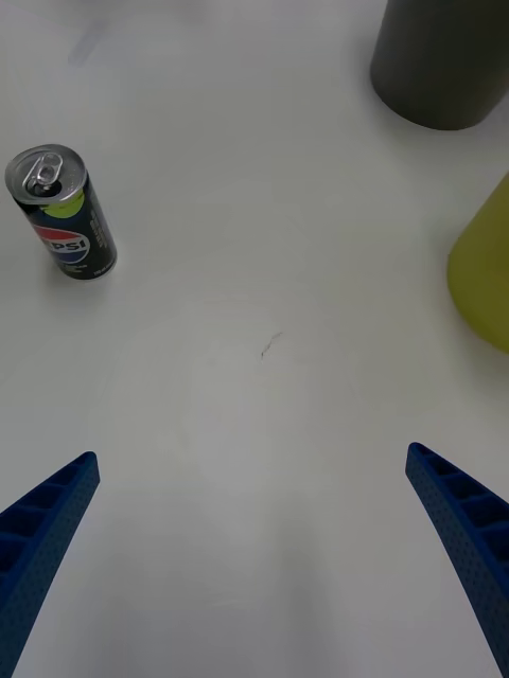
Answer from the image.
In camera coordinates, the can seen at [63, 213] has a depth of 0.278 meters.
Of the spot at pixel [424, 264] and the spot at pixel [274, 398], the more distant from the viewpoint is the spot at pixel [424, 264].
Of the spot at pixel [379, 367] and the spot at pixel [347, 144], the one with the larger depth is the spot at pixel [347, 144].
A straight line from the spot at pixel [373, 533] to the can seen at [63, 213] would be 0.320 meters long.
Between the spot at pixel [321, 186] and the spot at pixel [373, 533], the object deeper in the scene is the spot at pixel [321, 186].
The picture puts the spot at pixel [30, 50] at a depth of 0.445 meters.
